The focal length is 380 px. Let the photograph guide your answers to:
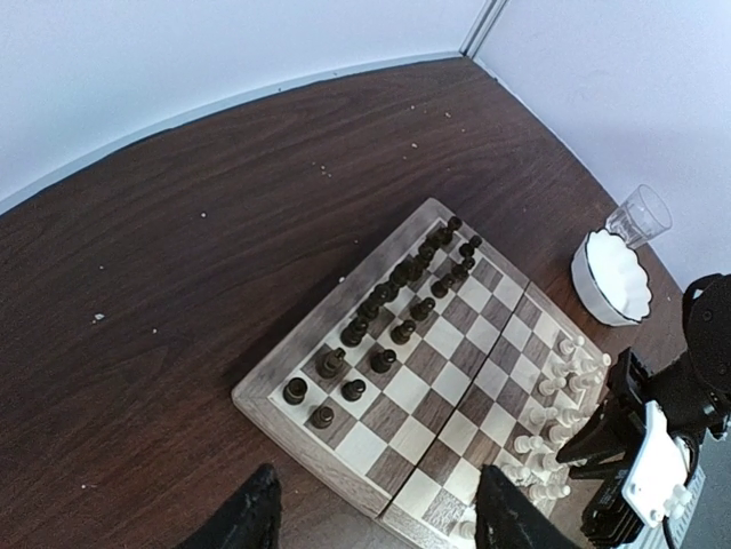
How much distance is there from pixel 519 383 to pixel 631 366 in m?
0.124

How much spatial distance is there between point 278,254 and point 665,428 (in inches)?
13.58

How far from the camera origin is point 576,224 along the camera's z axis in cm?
52.3

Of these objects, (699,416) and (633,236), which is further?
(633,236)

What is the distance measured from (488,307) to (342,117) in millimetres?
301

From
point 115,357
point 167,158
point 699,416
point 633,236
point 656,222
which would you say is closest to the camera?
point 699,416

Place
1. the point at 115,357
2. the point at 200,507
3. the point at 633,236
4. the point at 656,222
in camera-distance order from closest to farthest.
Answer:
1. the point at 200,507
2. the point at 115,357
3. the point at 656,222
4. the point at 633,236

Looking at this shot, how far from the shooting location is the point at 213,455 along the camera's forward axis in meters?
0.259

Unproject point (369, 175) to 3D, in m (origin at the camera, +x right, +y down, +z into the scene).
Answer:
(-0.007, -0.127, 0.432)

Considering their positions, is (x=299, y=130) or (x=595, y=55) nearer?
(x=299, y=130)

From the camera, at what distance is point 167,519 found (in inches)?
8.82

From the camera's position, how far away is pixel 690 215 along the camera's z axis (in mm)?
535

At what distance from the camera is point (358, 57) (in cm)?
54.3

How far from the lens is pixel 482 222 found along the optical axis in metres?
0.454

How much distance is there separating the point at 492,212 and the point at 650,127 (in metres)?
0.394

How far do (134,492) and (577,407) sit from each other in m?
0.414

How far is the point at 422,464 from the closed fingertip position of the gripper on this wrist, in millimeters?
209

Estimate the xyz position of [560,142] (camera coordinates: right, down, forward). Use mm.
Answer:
(341, -265, 624)

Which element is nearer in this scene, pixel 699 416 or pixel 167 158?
pixel 699 416

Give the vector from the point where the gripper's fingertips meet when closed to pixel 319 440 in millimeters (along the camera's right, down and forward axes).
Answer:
(-43, 61, 174)

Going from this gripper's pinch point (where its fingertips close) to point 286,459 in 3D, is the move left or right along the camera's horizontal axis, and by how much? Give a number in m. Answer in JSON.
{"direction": "left", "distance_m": 0.071}

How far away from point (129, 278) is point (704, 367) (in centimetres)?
41.7

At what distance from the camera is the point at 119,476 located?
0.740 ft

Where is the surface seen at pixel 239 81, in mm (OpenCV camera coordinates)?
(-178, -265, 433)

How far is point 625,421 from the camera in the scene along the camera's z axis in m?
0.212

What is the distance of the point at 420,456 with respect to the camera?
0.926ft

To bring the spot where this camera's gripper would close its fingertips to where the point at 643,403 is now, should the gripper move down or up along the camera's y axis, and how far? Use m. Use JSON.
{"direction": "down", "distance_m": 0.024}
